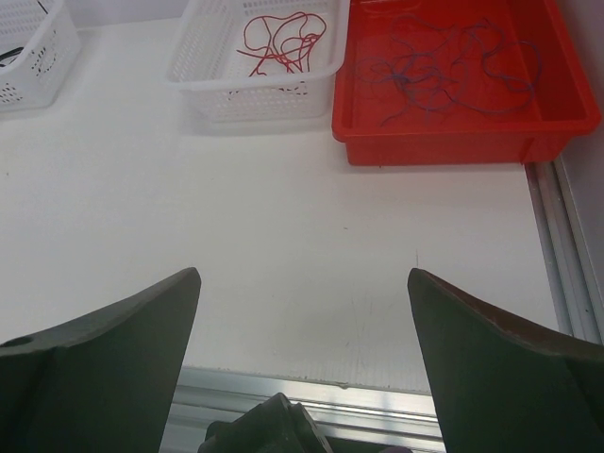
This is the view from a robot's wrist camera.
Q1. How far do I shift left or right to line up with the red tray at column 531, row 134, in inches? A rough figure will do.
A1. 10 in to the right

Q2. Along the approach vector, what's the offset from the TCP to the red tray at column 531, row 134, in inches? A rough figure will do.
A2. 10 in

